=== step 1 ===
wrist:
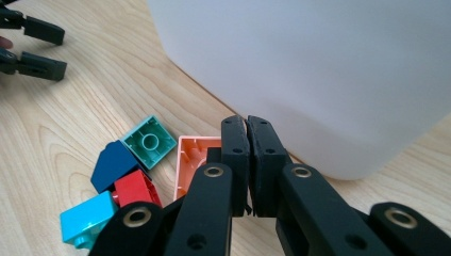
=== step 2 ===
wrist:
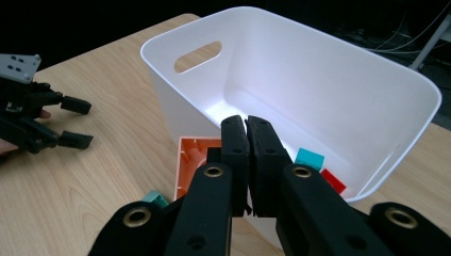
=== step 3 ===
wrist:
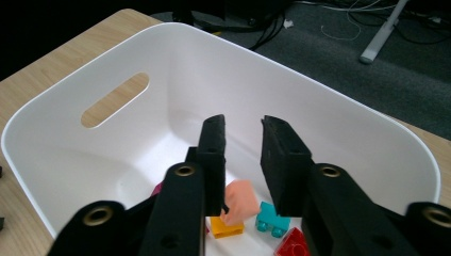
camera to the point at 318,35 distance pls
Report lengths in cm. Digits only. 149.4
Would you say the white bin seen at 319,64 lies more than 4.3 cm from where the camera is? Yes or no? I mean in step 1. yes
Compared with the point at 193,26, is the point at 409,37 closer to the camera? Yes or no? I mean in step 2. no
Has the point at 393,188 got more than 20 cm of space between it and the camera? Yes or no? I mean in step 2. yes
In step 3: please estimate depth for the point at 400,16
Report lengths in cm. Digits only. 156.1
